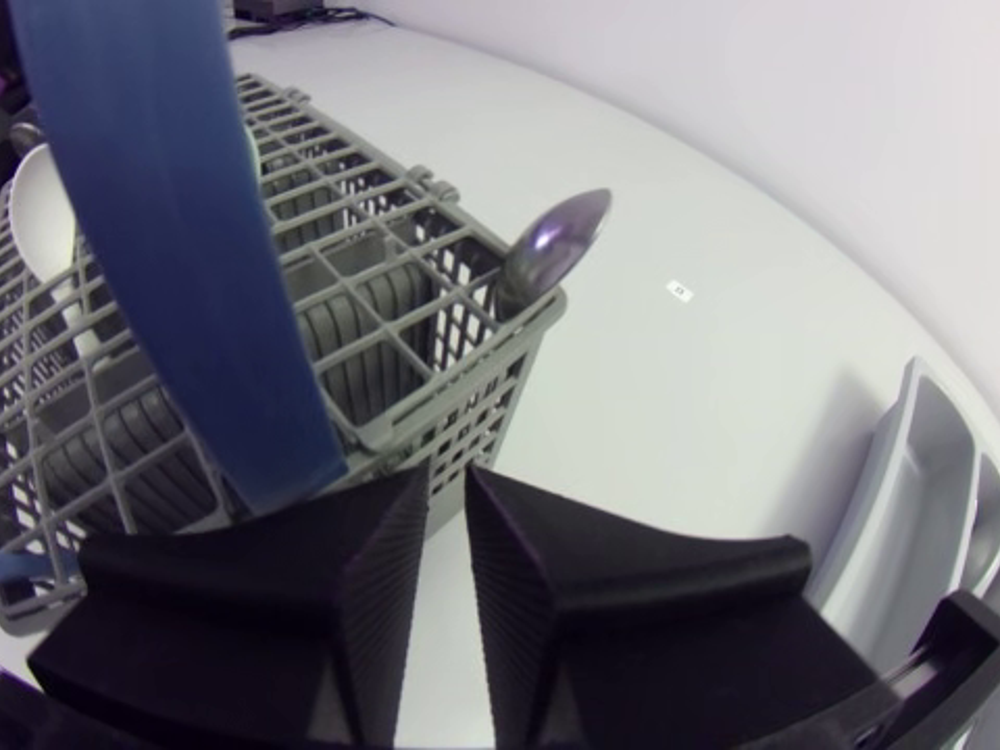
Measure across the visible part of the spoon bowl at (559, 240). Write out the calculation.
Actual size ~ 1.7 cm
Opposite edges: (530, 226), (571, 267)
Apparent size = sqrt((571 - 530)**2 + (267 - 226)**2) = 58 px
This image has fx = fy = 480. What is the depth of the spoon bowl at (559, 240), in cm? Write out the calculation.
Depth = focal length * actual size / apparent size = 480 * 1.7 / 58 = 14.1 cm
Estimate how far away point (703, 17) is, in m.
0.37
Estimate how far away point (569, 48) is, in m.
0.52
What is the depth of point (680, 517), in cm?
19.7
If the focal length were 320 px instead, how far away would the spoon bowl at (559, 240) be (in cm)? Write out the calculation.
Depth = focal length * actual size / apparent size = 320 * 1.7 / 58 = 9.4 cm
